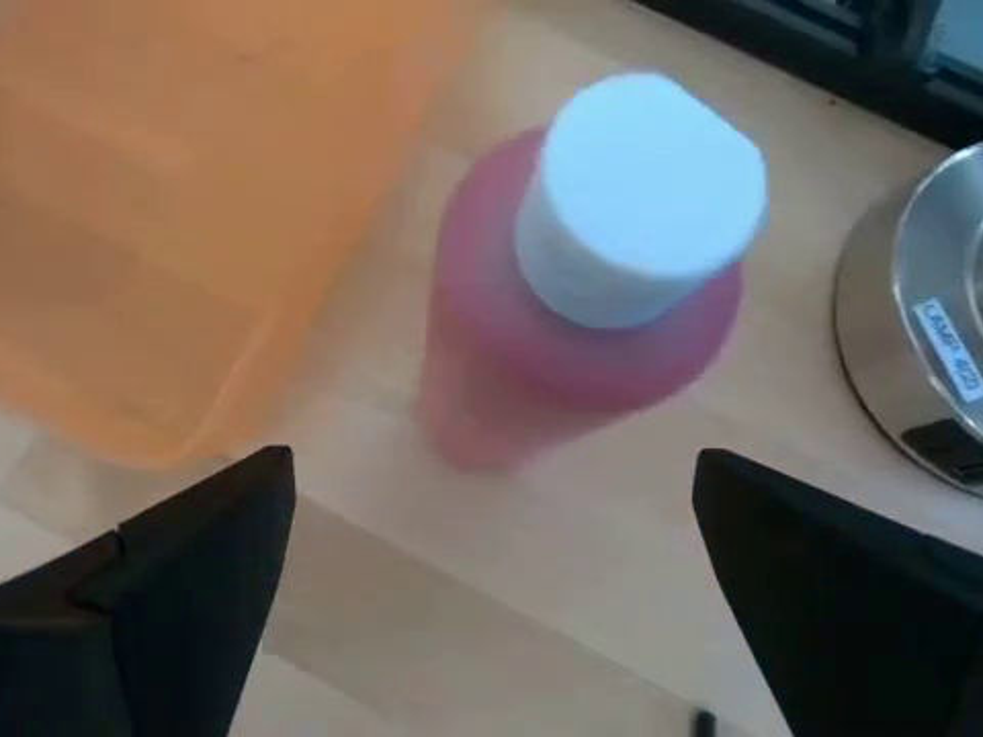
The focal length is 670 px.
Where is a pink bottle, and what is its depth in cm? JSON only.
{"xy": [609, 207], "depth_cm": 8.3}
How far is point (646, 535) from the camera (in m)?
0.228
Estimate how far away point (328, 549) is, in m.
0.222
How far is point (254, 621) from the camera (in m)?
0.089
